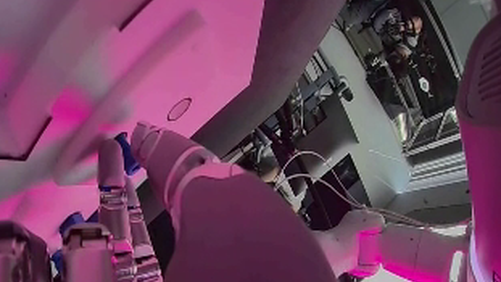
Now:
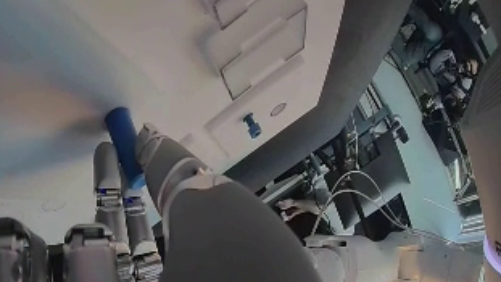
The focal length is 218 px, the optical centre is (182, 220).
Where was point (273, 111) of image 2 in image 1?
[173, 113]
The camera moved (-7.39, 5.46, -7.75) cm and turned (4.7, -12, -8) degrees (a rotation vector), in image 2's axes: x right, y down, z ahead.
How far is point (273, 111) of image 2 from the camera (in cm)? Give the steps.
Same point in image 1: (173, 113)
Lens distortion: too large to triangulate
Estimated depth ≈ 23.3 cm
